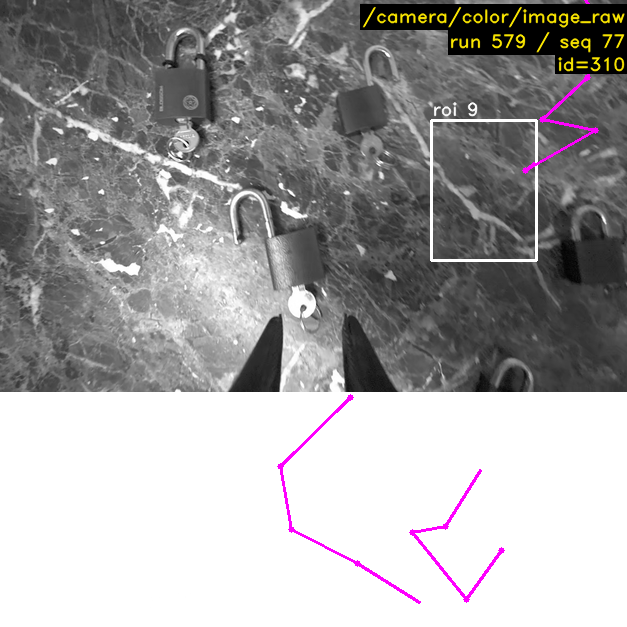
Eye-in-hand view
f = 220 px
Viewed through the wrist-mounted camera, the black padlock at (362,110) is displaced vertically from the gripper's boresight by 3 inches up.
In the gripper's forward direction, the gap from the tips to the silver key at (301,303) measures 2 inches.
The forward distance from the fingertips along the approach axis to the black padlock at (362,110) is 4 inches.
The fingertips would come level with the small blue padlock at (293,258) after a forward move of 2 inches.
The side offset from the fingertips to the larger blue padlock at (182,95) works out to 4 inches to the left.
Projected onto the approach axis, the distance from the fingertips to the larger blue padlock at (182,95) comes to 4 inches.
